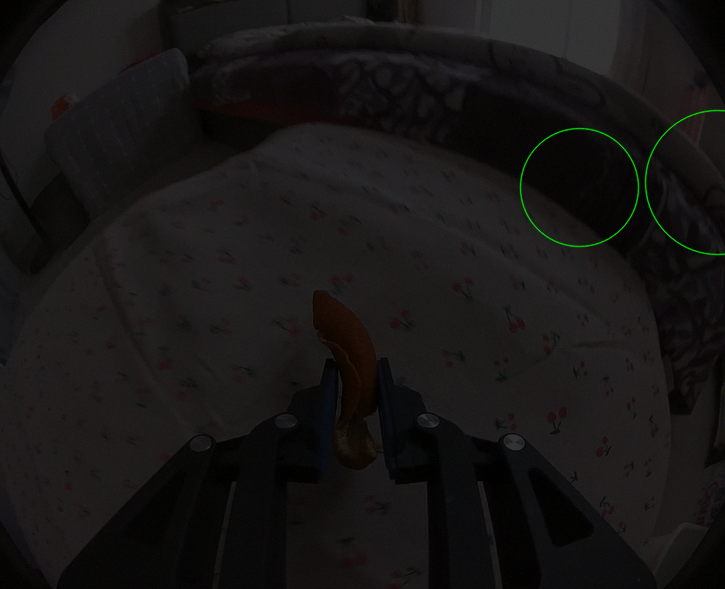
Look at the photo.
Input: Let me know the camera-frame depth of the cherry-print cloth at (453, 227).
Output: Close to 190 mm.
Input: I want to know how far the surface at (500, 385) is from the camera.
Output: Close to 131 mm.
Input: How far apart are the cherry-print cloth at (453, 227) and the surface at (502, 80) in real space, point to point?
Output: approx 296 mm
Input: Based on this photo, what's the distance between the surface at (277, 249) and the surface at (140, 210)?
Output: I get 209 mm.
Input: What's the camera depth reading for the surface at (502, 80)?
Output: It's 259 mm away.
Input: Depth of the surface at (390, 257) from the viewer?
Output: Approximately 177 mm.
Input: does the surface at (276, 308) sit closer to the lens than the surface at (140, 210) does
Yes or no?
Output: yes
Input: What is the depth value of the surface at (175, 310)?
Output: The surface at (175, 310) sits about 164 mm away.
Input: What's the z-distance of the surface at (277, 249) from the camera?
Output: Its depth is about 192 mm.
